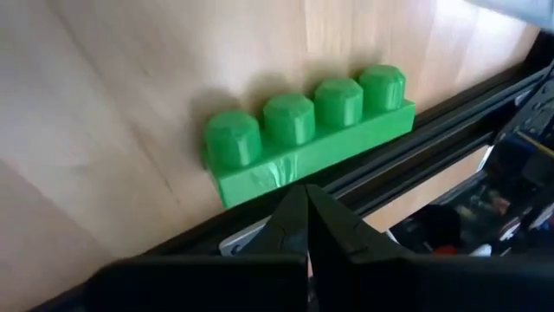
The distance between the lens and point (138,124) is 126 millimetres.
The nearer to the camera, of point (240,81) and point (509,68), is point (240,81).
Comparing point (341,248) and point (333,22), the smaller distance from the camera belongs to point (341,248).
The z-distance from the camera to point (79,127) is 115 millimetres.
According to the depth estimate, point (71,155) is 120 millimetres from the camera.
